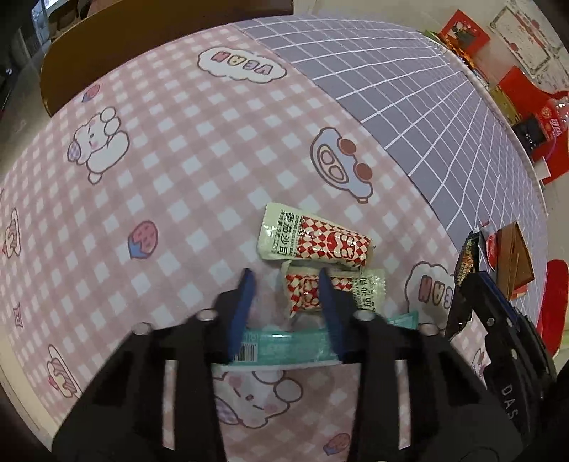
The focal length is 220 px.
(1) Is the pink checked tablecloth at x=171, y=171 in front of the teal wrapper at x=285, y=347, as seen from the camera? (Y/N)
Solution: N.
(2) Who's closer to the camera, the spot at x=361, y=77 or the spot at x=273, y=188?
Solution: The spot at x=273, y=188.
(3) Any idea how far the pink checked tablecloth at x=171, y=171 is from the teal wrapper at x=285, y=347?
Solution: 13.8 cm.
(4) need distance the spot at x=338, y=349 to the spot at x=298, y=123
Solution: 16.4 cm.
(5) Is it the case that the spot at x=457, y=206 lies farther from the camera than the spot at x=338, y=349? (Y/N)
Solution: Y.
